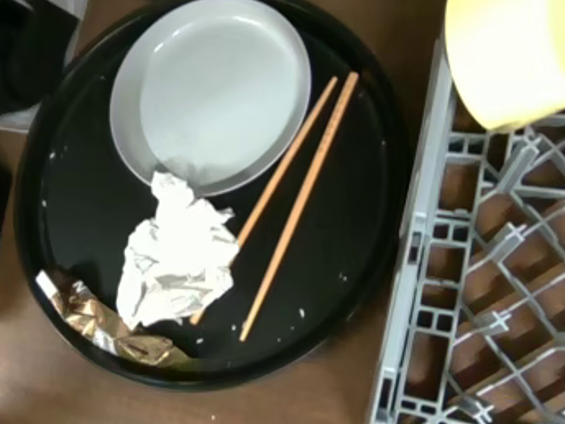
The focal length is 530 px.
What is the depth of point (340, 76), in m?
0.45
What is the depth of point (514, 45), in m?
0.30
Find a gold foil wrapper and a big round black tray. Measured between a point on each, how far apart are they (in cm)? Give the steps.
Gold foil wrapper: pixel (92, 319), depth ≈ 47.7 cm
Big round black tray: pixel (82, 198), depth ≈ 52.4 cm
Offset in the image plane ≈ 11.7 cm
Depth offset = 52.4 − 47.7 = 4.7 cm
Straight-line distance = √(offset in the image plane² + depth offset²) = √(11.7² + 4.7²) = 12.6 cm
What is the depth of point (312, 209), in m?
0.45
